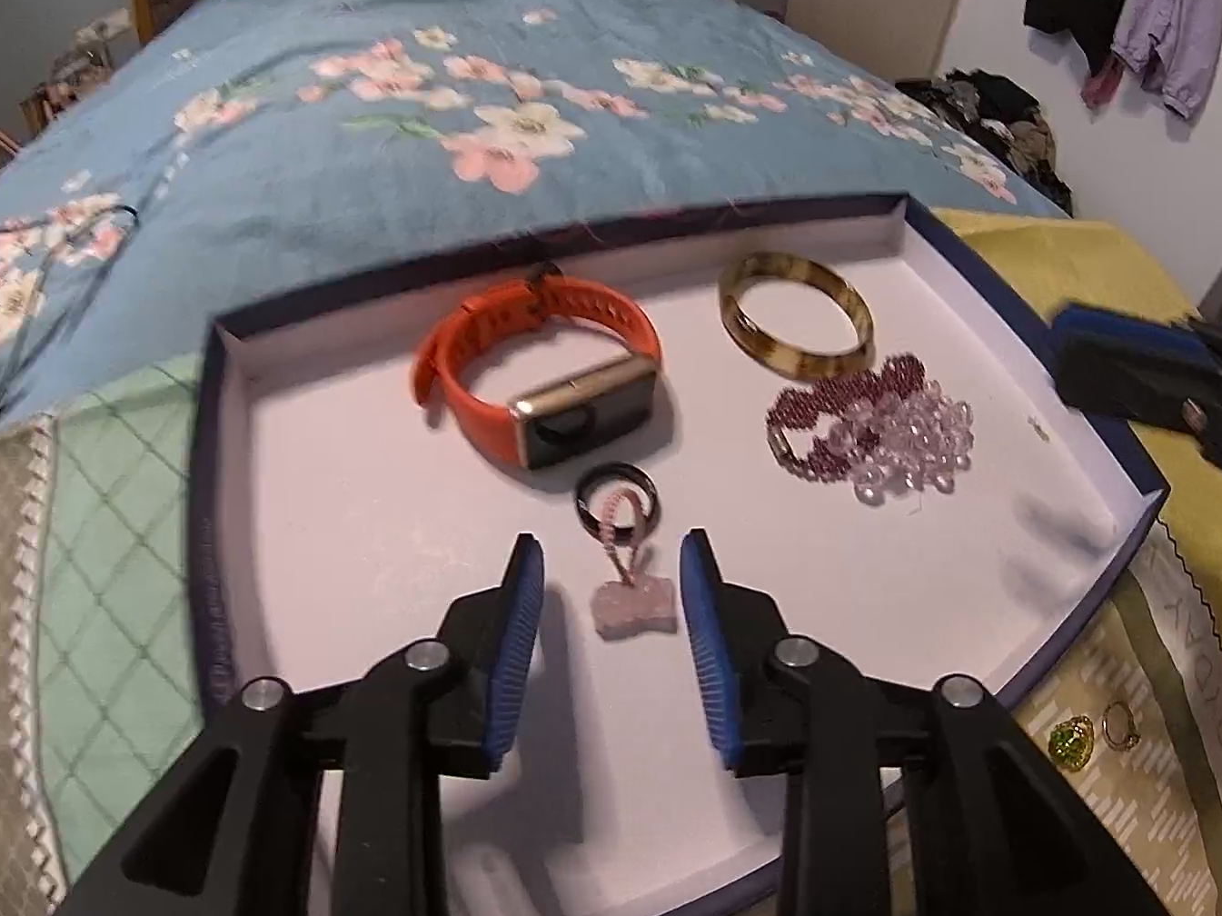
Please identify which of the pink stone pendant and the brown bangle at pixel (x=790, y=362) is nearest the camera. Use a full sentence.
Of the two, the pink stone pendant and the brown bangle at pixel (x=790, y=362), the one nearest the camera is the pink stone pendant.
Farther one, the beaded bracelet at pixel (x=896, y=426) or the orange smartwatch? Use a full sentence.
Out of the beaded bracelet at pixel (x=896, y=426) and the orange smartwatch, the one further from the camera is the beaded bracelet.
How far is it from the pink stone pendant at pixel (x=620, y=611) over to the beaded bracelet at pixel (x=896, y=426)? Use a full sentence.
As the crow flies, the pink stone pendant at pixel (x=620, y=611) to the beaded bracelet at pixel (x=896, y=426) is 0.112 m.
